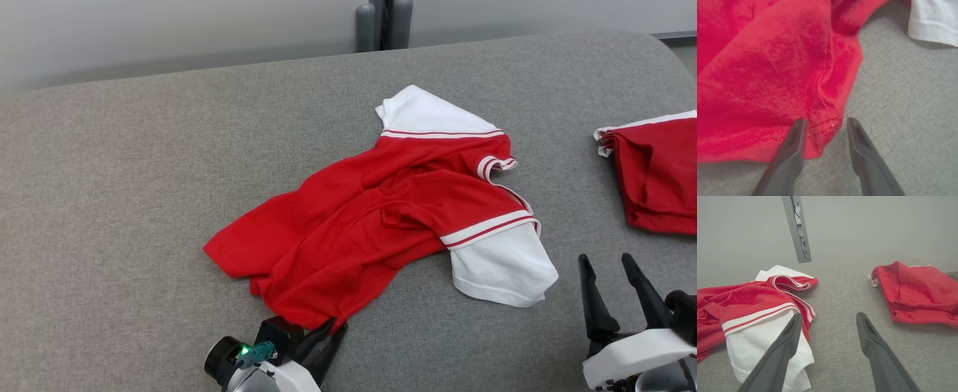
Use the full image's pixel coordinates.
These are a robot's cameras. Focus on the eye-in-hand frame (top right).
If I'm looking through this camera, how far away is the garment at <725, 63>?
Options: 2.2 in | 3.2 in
3.2 in
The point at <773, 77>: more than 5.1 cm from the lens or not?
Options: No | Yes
Yes
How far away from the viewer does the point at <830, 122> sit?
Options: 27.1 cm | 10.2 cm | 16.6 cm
10.2 cm
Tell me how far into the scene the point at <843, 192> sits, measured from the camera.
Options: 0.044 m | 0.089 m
0.089 m
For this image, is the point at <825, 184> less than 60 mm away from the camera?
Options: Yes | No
No
